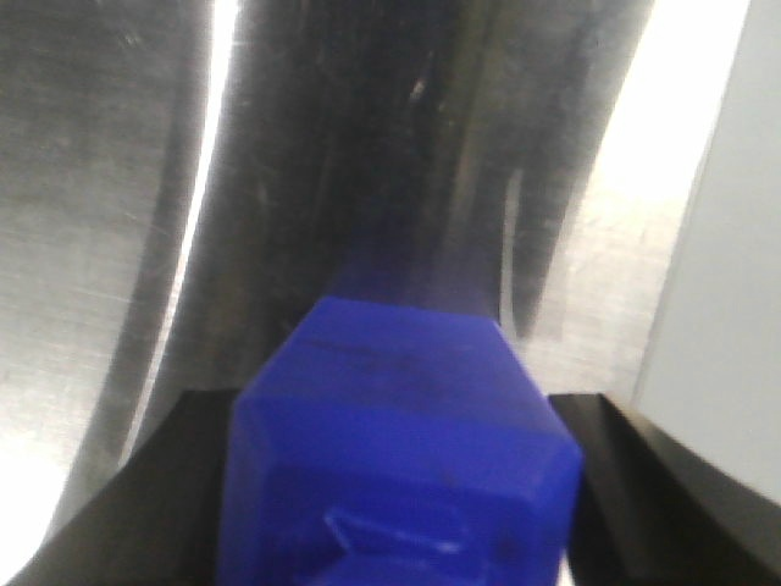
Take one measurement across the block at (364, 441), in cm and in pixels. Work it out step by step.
Physical size ≈ 4.1 cm
Endpoints: (230, 441), (575, 441)
Apparent size = 575 − 230 = 345 px
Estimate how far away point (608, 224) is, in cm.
13.4
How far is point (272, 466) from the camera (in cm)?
6.6
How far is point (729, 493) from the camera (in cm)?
7.6
